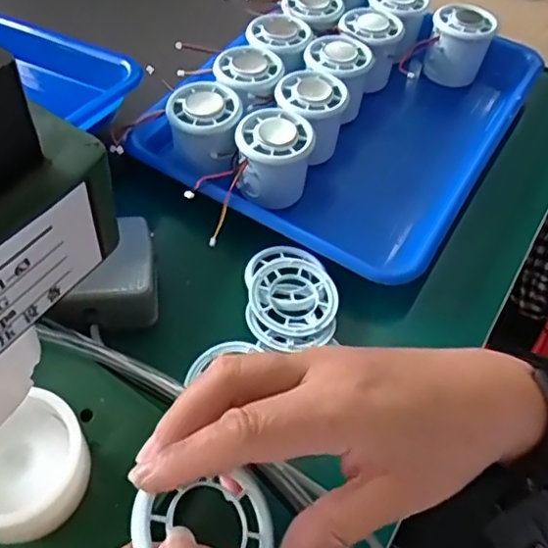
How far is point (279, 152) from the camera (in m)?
0.428
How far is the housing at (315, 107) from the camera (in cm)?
49.1
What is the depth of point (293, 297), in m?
0.386
